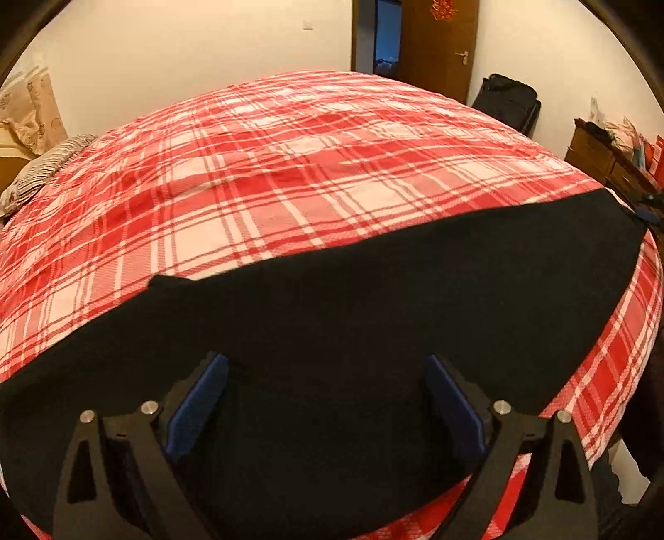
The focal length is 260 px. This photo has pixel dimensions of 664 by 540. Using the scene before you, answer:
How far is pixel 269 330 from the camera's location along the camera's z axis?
0.118m

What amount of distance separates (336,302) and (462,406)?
7.8 centimetres

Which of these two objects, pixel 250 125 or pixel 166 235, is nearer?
pixel 166 235

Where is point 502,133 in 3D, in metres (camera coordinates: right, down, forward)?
(0.436, -0.369, 0.425)

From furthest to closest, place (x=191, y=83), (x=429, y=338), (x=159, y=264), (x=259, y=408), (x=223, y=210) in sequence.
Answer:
1. (x=191, y=83)
2. (x=223, y=210)
3. (x=159, y=264)
4. (x=429, y=338)
5. (x=259, y=408)

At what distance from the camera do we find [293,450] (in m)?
0.086

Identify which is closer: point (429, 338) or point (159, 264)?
point (429, 338)

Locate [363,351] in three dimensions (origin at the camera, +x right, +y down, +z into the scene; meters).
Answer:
(0.018, 0.031, 0.114)

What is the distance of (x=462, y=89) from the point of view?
5.008ft

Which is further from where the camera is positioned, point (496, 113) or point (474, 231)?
point (496, 113)

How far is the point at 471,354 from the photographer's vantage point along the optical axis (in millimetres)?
111

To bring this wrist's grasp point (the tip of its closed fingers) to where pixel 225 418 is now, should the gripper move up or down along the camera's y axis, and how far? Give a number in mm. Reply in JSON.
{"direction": "down", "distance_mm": 23}

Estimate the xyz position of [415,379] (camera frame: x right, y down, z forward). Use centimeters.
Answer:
(4.2, 4.4, 10.6)

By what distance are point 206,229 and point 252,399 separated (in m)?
0.138

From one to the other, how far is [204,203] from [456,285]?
0.688 ft

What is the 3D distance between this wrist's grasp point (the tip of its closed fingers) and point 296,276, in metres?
0.041

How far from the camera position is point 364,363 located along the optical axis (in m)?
0.111

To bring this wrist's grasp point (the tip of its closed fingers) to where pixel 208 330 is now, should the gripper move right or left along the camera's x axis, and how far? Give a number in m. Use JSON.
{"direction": "left", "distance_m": 0.057}

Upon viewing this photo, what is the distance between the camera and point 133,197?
20.8 centimetres

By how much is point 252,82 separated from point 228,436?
1.283 m

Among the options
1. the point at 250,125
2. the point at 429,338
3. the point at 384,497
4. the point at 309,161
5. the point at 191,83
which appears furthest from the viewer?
the point at 191,83

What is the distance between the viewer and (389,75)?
2618 millimetres

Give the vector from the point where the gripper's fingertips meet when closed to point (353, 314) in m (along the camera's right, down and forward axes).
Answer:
(0.015, -0.020, -0.005)

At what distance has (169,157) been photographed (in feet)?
0.931

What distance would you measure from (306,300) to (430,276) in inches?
2.89

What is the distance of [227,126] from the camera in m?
0.362

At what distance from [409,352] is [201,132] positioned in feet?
1.474
